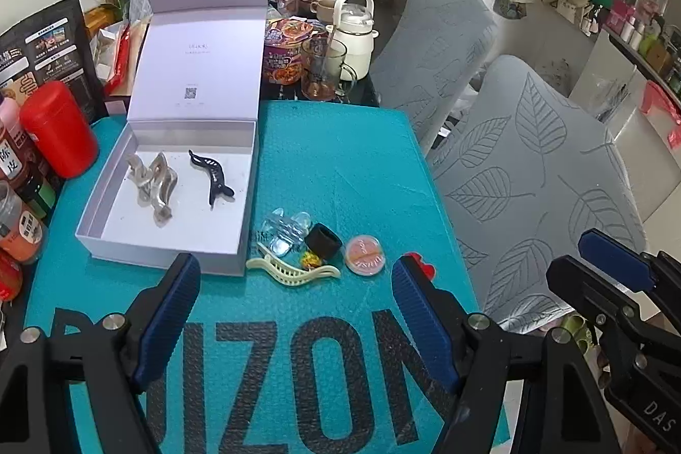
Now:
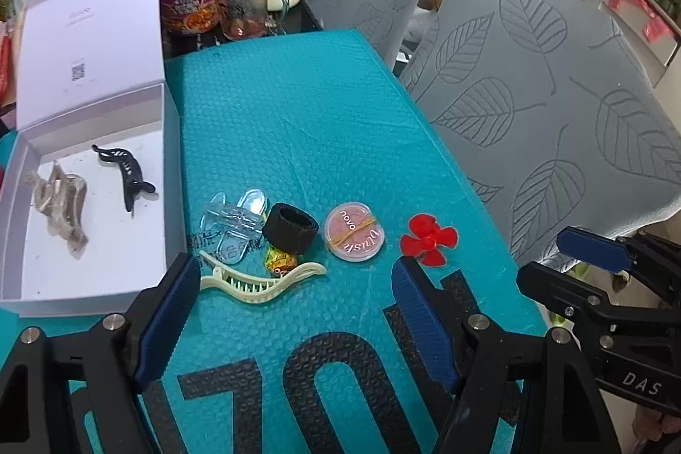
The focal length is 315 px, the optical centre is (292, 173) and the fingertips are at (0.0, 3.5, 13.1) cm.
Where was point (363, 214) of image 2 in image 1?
[374, 245]
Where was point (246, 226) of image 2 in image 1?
[293, 234]
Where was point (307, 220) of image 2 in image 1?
[336, 238]
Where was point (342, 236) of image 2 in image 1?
[356, 256]
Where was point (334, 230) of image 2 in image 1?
[352, 250]
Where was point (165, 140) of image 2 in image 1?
[251, 165]
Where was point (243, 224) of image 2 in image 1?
[292, 232]
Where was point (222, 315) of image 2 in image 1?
[262, 288]
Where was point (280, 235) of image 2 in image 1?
[316, 243]
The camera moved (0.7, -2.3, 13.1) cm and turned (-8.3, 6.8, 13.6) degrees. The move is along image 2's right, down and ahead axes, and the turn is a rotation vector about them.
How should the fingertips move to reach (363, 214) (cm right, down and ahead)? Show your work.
In image 1: (374, 245)
Lens distortion: too large to triangulate
Depth: about 28.1 cm
Right of the camera: about 6.5 cm
Down from the camera: about 3.7 cm
Offset = (right, down, depth) - fingertips = (6.5, 3.7, 28.1) - (0.0, 3.5, 13.1) = (6.5, 0.2, 15.0) cm
Would the fingertips close on that exact spot? no
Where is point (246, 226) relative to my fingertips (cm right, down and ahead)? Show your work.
In image 1: (293, 234)
Lens distortion: small
Corrected for the turn = (293, 234) rotated by (8.3, -6.8, -13.6) degrees = (265, 191)
Shift in y = 191 - 226 = -35 px
Pixels from centre = 191 - 173 = 18 px
Depth = (focal length * move down - pixels from centre * move ahead) / shift = (315 * (-2.3) - 18 * 13.1) / (-35) = (-724.5 - 235.8) / (-35) = -960.3 / (-35) = 27.4 cm
Right of the camera = (x - centre x) * depth / focal length = (246 - 292) * 27.4 / 315 = -4.0 cm
Down from the camera = (y - centre y) * depth / focal length = (226 - 173) * 27.4 / 315 = 4.6 cm
Offset = (right, down, depth) - fingertips = (-4.0, 4.6, 27.4) - (0.0, 3.5, 13.1) = (-4.0, 1.1, 14.3) cm
Would the fingertips close on that exact spot? no
